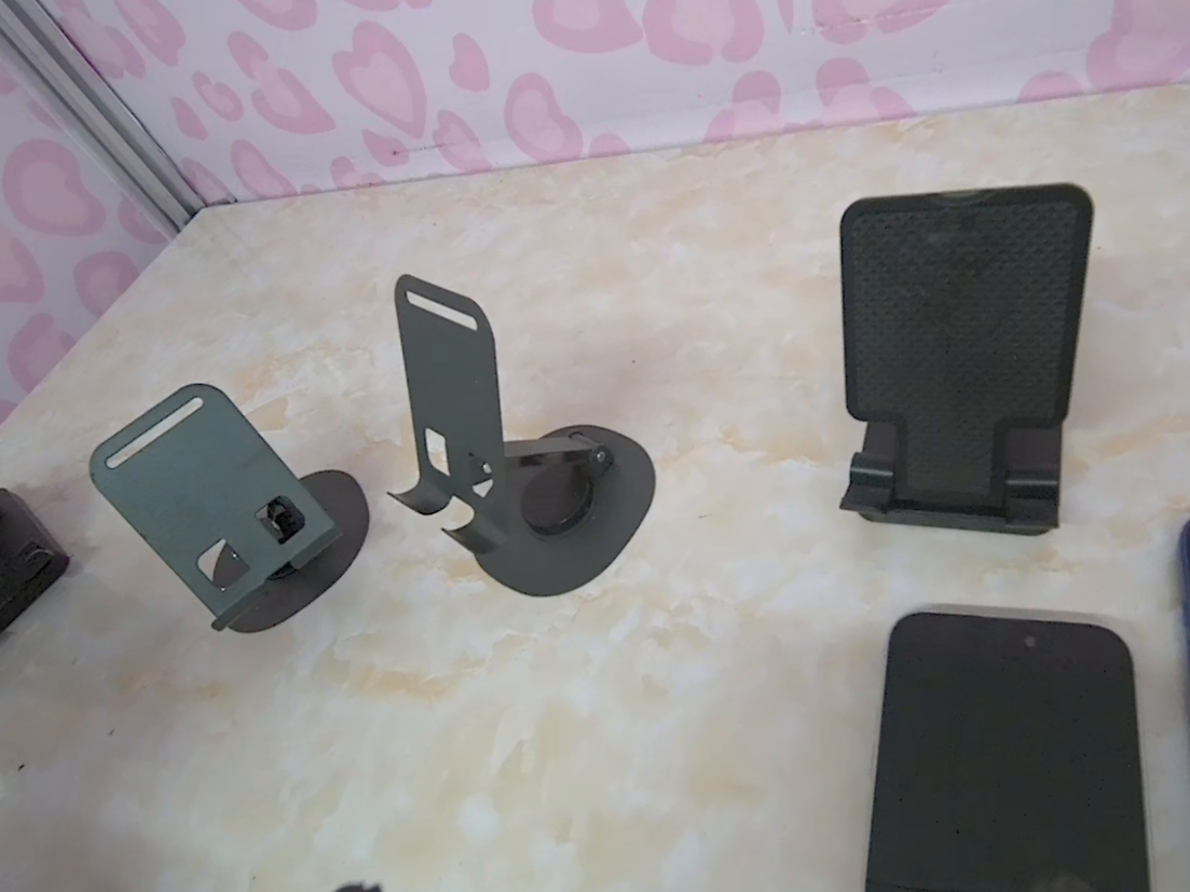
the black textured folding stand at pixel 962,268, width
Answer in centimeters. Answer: 6.7
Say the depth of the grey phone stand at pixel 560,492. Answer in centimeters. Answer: 31.6
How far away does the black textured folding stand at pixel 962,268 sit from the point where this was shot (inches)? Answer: 8.3
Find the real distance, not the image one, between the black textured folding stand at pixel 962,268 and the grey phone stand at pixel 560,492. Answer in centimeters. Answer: 18.3
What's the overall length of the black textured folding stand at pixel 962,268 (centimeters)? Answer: 10.3
